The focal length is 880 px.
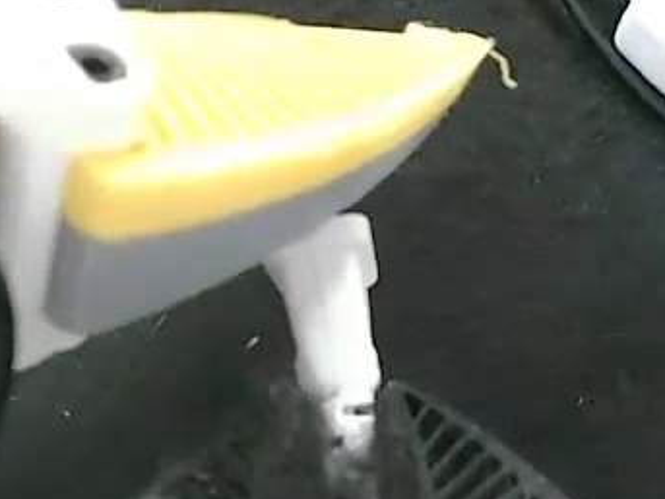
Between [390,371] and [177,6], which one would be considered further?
[177,6]

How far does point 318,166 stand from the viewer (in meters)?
0.091

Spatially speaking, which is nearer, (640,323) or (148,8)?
(640,323)

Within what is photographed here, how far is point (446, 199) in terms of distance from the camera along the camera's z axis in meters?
0.207

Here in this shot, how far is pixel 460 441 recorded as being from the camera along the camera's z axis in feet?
0.377

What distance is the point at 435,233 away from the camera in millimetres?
205

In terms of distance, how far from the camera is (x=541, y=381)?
0.196 metres

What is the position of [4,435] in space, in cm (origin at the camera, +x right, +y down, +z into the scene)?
(-7.0, 4.0, 19.5)

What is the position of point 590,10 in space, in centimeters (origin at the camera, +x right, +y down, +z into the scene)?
(6.4, -6.0, 21.9)

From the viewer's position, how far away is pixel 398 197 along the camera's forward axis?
20.7 cm

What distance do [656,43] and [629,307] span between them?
0.062 m

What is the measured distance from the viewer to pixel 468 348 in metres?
0.198

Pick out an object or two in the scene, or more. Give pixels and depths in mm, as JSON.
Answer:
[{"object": "white two-prong plug", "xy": [336, 299], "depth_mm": 126}]

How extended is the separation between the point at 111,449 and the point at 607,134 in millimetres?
136

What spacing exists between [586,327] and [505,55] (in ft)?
0.229

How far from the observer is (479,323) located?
200mm

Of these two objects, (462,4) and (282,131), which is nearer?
(282,131)
